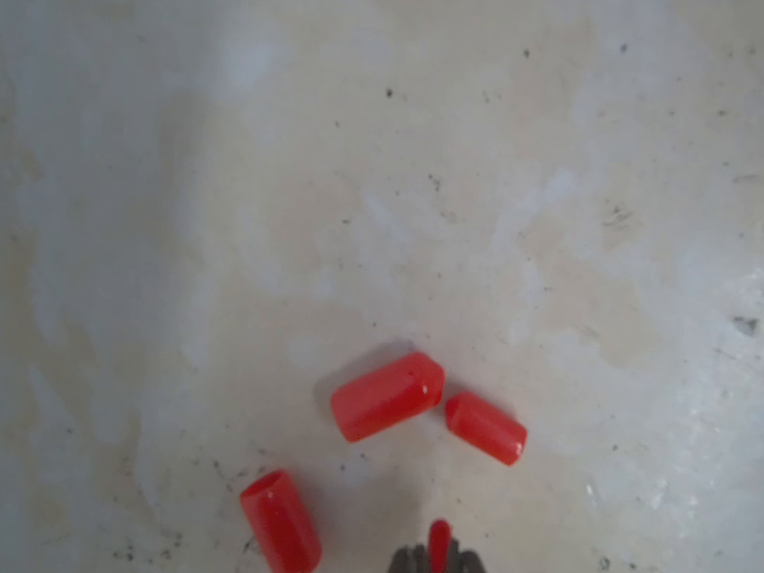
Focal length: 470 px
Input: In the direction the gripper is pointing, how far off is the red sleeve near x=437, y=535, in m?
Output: 0.007
